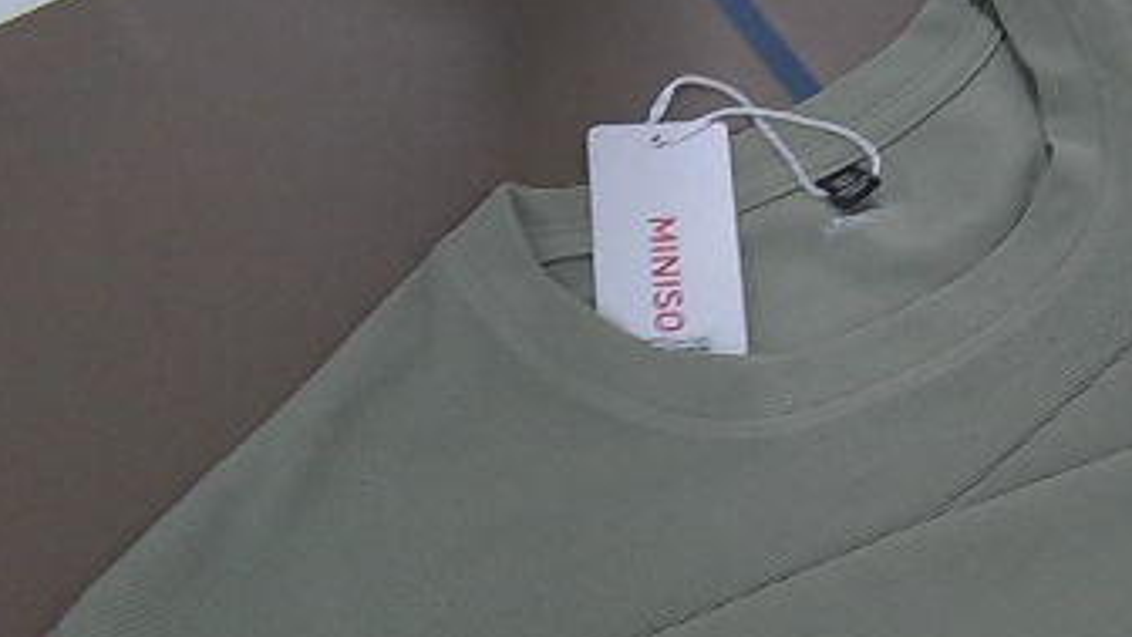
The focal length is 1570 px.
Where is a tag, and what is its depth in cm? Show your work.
Position in the image: (662, 176)
Edges: (595, 243), (736, 235)
Size in the image = √((736 − 595)² + (243 − 235)²) = 141 px
True size ≈ 4.0 cm
Depth = focal length × true size ÷ size in the image = 1570 × 4.0 ÷ 141 = 44.5 cm
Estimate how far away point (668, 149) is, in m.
0.454
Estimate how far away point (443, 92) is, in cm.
45.7
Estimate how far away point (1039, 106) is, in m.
0.473
